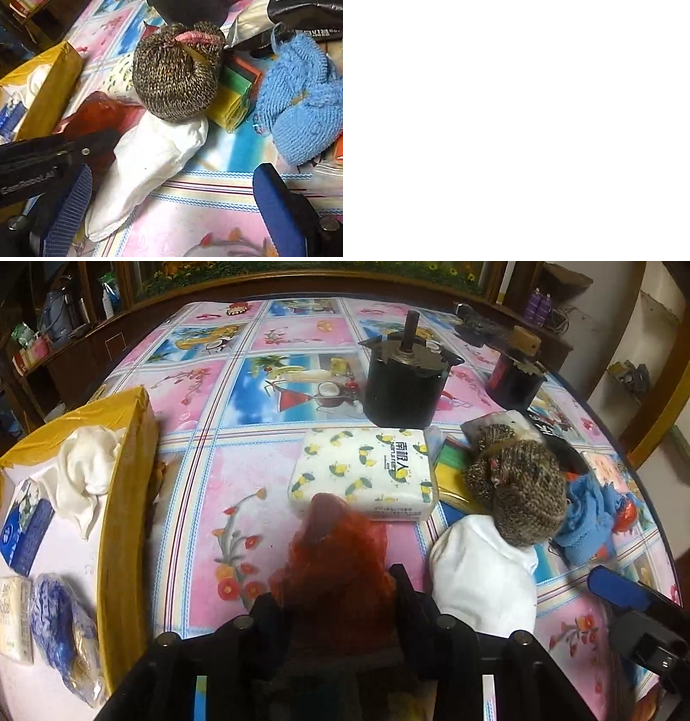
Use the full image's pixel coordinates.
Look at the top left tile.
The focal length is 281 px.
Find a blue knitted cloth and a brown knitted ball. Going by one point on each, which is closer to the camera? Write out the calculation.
Blue knitted cloth: at (304, 101), depth ≈ 11.3 cm
Brown knitted ball: at (176, 74), depth ≈ 15.4 cm
Compare the depths: 11.3 < 15.4
Closer to the camera: blue knitted cloth
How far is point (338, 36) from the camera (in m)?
0.16
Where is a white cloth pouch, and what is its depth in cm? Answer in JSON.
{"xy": [148, 165], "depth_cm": 16.1}
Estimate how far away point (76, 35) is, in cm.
51.0
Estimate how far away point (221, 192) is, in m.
0.15
